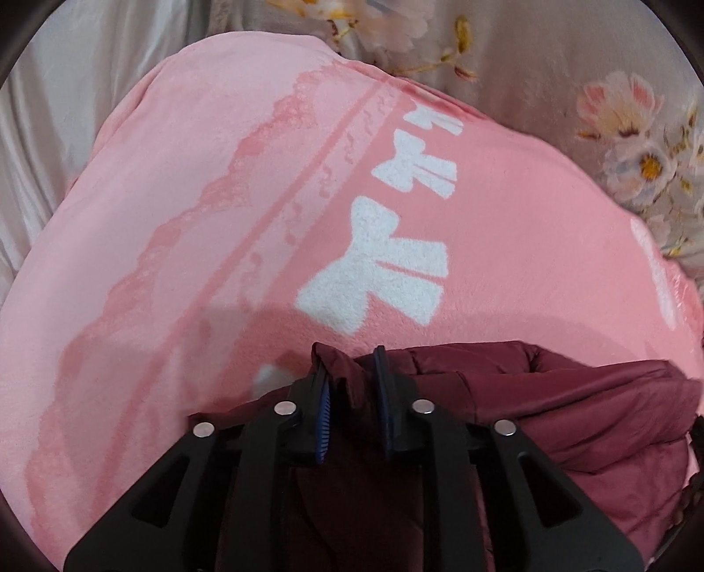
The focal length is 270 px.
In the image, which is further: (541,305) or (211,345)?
(541,305)

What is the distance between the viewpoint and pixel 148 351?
12.1 cm

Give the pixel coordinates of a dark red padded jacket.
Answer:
(572, 418)

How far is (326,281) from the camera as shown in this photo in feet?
0.556

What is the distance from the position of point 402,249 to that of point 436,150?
0.180m

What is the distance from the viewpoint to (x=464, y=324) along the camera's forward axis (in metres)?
0.174

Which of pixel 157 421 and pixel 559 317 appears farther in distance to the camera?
pixel 559 317

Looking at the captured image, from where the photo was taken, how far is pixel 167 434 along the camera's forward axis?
0.099m

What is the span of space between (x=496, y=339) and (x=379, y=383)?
4.79 inches

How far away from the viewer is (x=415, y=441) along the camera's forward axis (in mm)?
66

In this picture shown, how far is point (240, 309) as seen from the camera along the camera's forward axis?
148mm

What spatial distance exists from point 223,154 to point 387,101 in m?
0.239

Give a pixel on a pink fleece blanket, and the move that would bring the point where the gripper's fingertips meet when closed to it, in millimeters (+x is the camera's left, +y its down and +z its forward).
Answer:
[219,220], offset (102, -86, 58)

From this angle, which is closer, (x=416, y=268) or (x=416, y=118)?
(x=416, y=268)

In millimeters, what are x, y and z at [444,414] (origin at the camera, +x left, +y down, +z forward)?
(-28, 39, 72)

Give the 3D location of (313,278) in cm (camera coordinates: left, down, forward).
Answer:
(2.4, -0.4, 16.9)

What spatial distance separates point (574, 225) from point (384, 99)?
0.321 meters

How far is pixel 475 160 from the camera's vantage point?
0.991ft

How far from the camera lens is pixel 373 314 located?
0.164 meters
